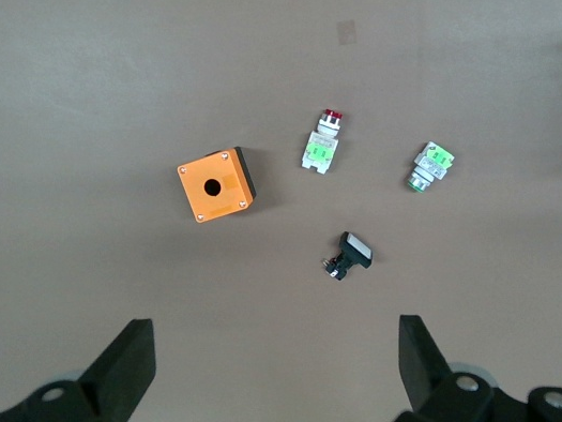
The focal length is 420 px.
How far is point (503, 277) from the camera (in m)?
0.58
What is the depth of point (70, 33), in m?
0.56
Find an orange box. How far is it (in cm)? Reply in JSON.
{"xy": [217, 181], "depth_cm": 52.6}
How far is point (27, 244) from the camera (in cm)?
61.5
